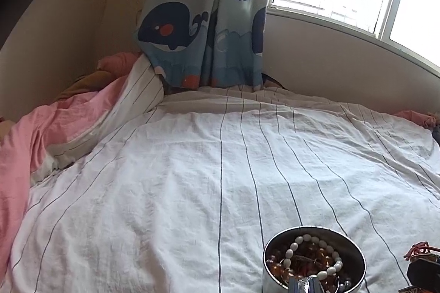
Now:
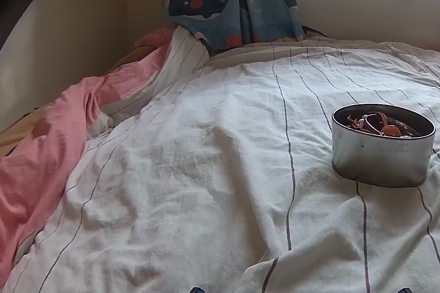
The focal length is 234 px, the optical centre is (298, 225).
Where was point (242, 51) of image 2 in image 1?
[196, 97]
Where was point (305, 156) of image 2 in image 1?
[234, 289]
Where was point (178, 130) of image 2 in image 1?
[114, 223]
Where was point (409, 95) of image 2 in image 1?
[352, 186]
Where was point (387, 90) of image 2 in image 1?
[329, 180]
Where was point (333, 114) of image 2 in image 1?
[264, 252]
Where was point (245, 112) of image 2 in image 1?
[180, 212]
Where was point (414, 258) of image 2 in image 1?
out of view
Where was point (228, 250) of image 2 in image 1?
out of view
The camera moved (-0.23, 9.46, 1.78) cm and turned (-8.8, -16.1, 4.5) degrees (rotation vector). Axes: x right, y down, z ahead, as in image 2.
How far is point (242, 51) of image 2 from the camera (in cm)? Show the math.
Same point in image 1: (196, 97)
Lens distortion: too large to triangulate
Depth: about 62.8 cm
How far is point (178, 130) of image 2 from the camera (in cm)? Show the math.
Same point in image 1: (114, 223)
Lens distortion: too large to triangulate
Depth: about 24.0 cm
